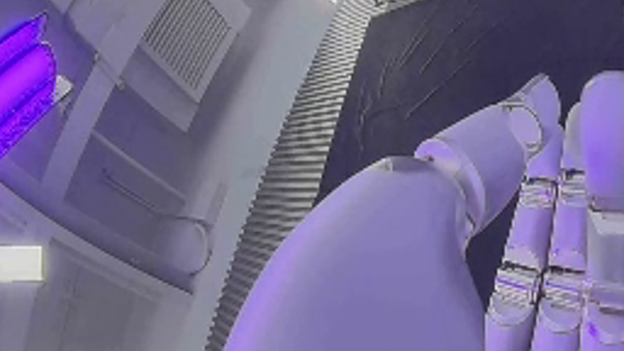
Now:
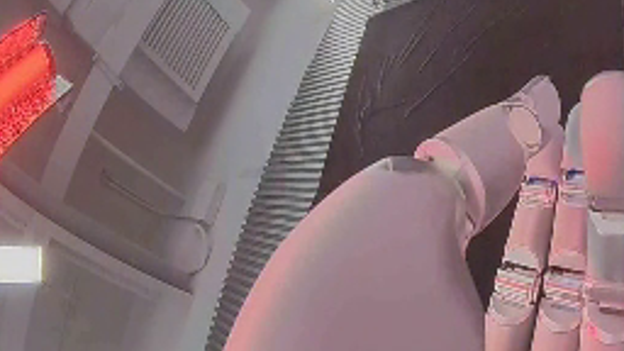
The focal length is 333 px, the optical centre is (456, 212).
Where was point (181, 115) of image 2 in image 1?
[182, 116]
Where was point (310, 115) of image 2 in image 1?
[311, 116]
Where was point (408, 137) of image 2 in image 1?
[408, 138]
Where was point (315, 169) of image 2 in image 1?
[316, 169]
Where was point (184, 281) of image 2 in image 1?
[184, 281]
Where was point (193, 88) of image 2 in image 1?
[194, 89]
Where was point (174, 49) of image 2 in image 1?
[175, 49]
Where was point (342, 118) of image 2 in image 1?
[343, 119]
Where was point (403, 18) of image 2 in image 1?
[405, 19]
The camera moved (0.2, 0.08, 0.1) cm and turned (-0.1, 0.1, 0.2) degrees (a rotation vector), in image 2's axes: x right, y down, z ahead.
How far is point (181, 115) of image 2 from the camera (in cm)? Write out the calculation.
In image 1: (182, 116)
Lens distortion: too large to triangulate
Depth by eye ≈ 132.6 cm
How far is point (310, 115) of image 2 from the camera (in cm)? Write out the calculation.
In image 1: (311, 116)
Lens distortion: too large to triangulate
Depth by eye ≈ 143.7 cm
